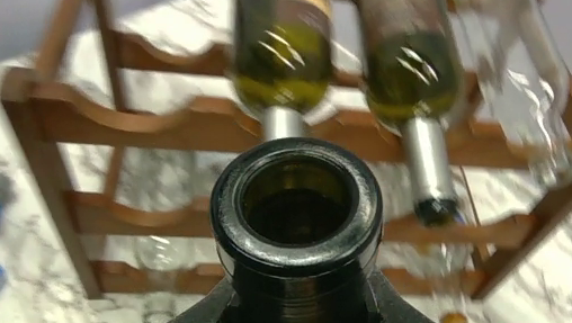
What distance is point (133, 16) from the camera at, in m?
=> 0.798 metres.
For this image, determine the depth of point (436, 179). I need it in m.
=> 0.299 metres.
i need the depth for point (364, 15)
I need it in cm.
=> 37.6 centimetres.
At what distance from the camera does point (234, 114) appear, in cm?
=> 31.9 centimetres.
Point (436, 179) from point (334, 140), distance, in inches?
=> 2.9 inches.
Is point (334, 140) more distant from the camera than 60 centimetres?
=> No.
